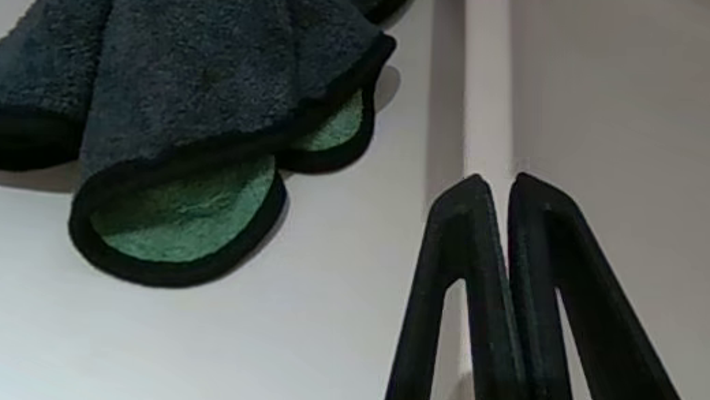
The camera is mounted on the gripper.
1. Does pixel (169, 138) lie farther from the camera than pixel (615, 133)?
no
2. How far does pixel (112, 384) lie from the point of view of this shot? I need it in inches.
11.5 in
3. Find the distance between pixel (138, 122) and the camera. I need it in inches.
11.8 in
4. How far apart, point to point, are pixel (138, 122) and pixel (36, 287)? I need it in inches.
2.8 in
